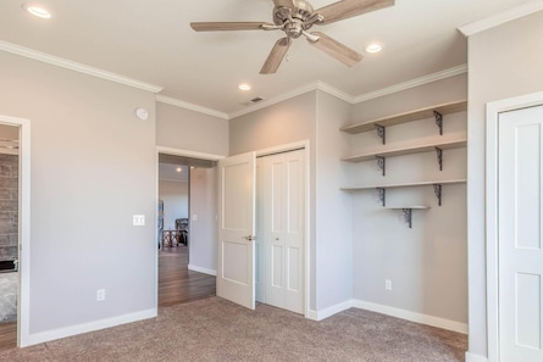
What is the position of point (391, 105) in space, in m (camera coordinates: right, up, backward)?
(1.46, 0.91, -3.89)

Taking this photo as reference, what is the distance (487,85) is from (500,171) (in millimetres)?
675

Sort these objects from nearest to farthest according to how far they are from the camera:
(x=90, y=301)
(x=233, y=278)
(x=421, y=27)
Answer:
1. (x=421, y=27)
2. (x=90, y=301)
3. (x=233, y=278)

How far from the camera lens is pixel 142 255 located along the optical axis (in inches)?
154

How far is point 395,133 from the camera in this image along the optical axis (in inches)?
149

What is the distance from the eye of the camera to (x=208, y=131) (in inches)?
194

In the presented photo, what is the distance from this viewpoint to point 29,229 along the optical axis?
323 centimetres

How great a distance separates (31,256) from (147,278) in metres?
1.11

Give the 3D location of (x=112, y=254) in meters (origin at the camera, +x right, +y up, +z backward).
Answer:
(-1.69, -0.81, -3.69)

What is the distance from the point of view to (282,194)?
4217 mm

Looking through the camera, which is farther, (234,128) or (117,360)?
(234,128)

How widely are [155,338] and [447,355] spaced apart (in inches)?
107

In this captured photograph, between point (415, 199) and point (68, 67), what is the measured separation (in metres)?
3.86

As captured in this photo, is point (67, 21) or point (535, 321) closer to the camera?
point (535, 321)

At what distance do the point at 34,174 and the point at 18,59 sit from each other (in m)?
1.06

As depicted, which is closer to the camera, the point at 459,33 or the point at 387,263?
the point at 459,33

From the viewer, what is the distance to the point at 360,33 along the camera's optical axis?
8.97ft

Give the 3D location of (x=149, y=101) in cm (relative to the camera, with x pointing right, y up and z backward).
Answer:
(-140, 91, -411)

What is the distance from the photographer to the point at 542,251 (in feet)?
6.87

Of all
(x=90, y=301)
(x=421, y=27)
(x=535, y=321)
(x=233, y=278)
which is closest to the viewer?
(x=535, y=321)

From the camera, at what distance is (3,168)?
16.4 feet

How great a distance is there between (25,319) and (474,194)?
4.07 m

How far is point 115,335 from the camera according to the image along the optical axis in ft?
10.9
